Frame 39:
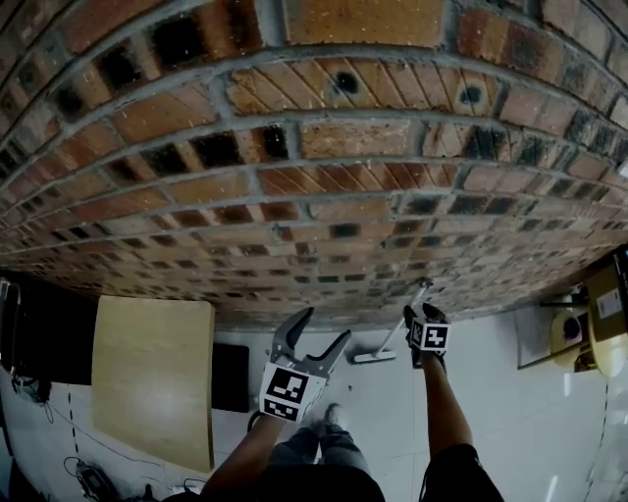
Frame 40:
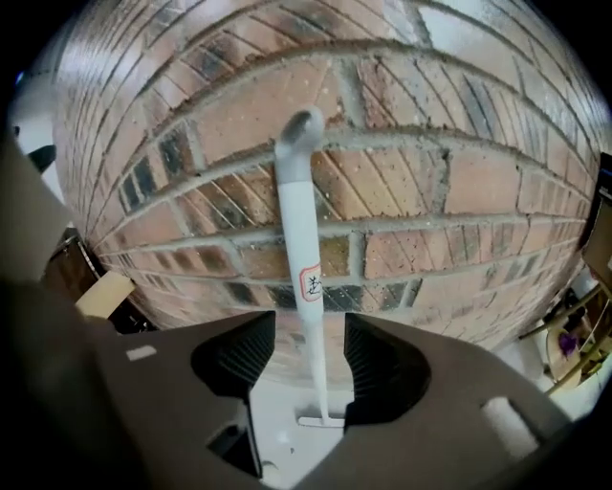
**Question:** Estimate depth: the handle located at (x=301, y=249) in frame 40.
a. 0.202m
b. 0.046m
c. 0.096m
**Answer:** c

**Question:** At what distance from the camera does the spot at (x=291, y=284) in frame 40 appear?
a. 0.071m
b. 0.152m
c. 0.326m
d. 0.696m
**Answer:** b

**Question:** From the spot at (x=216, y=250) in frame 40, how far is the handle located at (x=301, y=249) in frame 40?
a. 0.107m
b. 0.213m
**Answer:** a

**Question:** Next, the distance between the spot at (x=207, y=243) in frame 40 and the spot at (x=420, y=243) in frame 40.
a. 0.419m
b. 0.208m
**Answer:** b

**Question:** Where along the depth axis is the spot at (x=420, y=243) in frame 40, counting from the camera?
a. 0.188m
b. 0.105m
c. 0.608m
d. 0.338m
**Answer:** b

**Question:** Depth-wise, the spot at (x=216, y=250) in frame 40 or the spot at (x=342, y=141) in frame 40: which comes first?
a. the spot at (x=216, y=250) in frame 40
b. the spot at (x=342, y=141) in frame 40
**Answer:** b

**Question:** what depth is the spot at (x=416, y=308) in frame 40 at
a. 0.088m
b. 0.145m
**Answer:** b

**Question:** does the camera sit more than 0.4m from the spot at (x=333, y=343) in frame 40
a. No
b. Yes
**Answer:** a

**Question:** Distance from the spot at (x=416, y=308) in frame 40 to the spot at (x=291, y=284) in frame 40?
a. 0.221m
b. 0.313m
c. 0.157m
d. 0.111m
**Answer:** c

